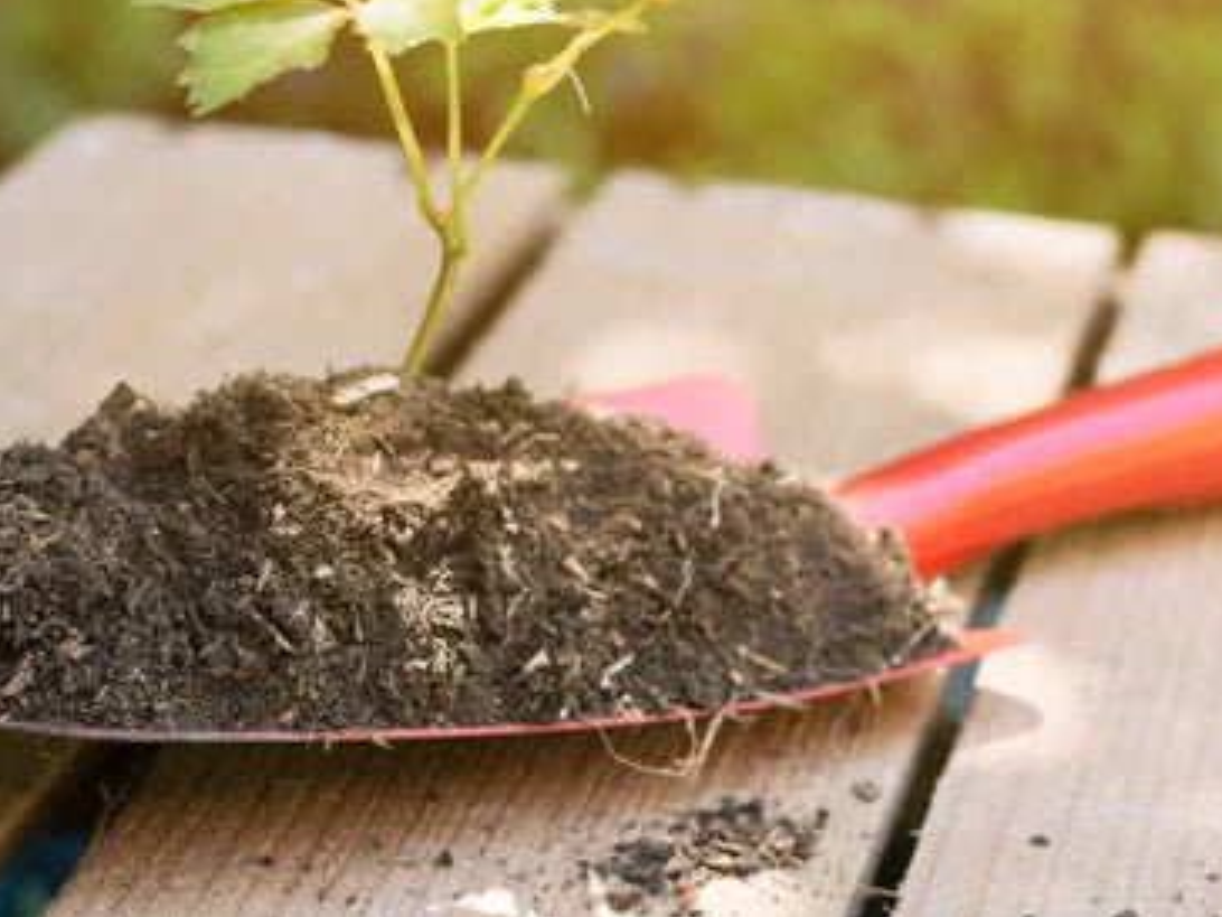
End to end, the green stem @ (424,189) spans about 1.9 inches.
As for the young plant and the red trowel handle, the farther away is the red trowel handle.
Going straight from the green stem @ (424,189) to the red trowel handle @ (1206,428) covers 6.2 inches.
